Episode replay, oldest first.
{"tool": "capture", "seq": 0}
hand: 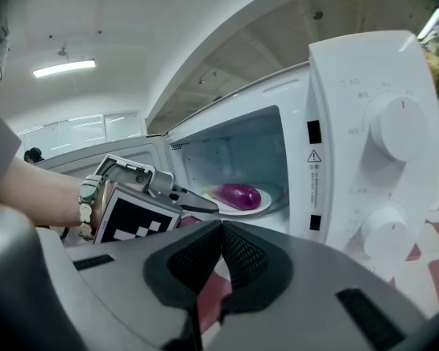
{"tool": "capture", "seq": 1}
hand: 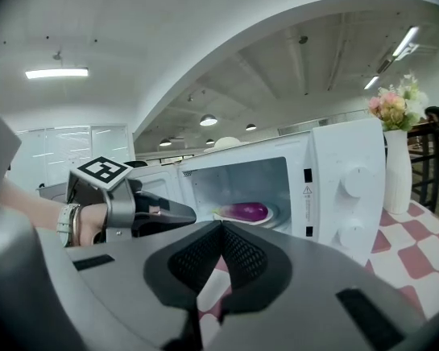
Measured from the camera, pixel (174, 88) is 58.6 inches away.
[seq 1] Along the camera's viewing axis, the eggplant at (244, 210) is 12.3 inches out.
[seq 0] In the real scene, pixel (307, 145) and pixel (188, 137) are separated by 8.9 inches, point to point.
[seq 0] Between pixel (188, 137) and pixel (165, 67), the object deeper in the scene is pixel (165, 67).
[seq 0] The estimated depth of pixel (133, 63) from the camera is 67.8 inches.
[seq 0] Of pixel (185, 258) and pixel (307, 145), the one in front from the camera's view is pixel (185, 258).
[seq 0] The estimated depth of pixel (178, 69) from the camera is 51.5 inches.
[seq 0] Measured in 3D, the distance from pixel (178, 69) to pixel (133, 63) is 67.5 inches.
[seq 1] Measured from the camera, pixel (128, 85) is 83.5 inches away.
